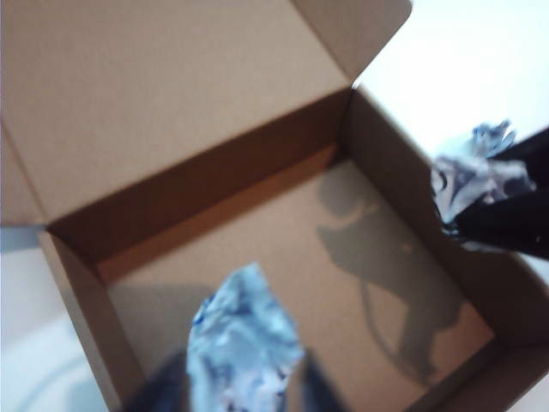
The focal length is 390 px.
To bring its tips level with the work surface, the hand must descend 14.7 cm.
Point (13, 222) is 6.9 cm above the work surface.
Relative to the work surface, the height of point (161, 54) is 6.8 cm.
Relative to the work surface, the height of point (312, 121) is 4.1 cm.
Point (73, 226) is 4.8 cm above the work surface.
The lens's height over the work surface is 24.9 cm.
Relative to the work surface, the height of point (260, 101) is 6.2 cm.
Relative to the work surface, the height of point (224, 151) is 5.2 cm.
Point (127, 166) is 6.1 cm above the work surface.
